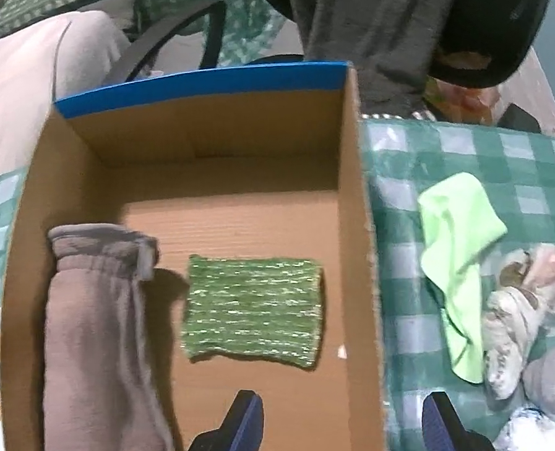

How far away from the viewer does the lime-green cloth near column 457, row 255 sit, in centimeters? 26.5
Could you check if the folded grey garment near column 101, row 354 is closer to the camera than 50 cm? yes
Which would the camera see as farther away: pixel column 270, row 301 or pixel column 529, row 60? pixel column 529, row 60
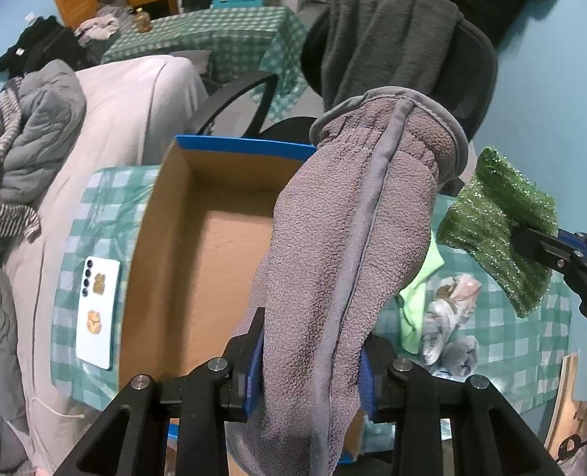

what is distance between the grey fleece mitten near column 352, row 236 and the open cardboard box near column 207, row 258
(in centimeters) 27.5
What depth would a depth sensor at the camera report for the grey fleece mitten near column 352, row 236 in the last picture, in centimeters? 9.4
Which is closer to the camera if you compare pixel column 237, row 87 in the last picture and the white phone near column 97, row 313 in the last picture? white phone near column 97, row 313 in the last picture
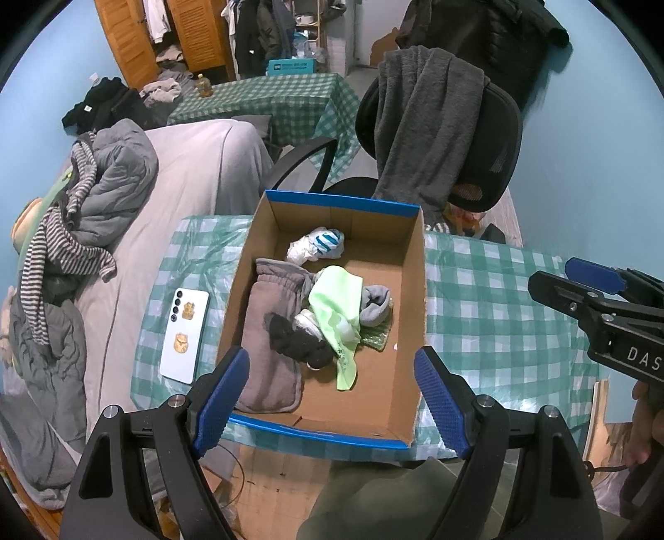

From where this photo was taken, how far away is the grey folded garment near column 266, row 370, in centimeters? 29.8
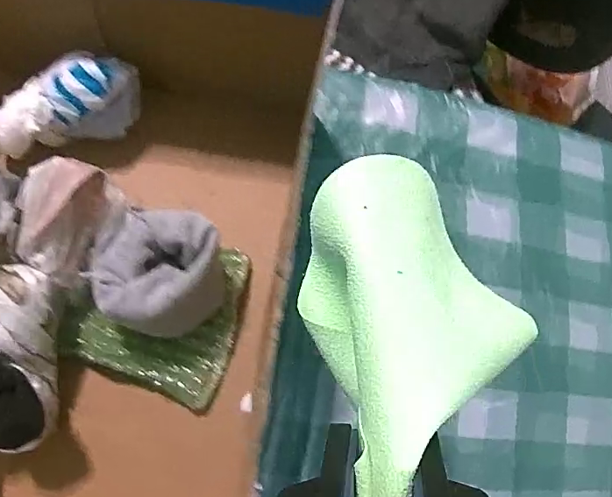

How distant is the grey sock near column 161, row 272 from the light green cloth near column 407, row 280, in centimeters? 15.2
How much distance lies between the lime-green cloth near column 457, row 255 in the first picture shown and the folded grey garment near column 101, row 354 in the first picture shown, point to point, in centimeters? 26.7
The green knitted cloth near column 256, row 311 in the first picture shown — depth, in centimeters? 27.3
